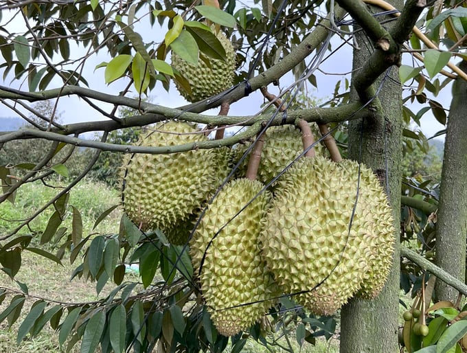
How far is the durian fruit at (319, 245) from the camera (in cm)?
70.0
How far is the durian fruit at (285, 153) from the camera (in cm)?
88.1
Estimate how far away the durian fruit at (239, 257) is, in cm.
75.6
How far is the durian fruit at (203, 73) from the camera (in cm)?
105.2
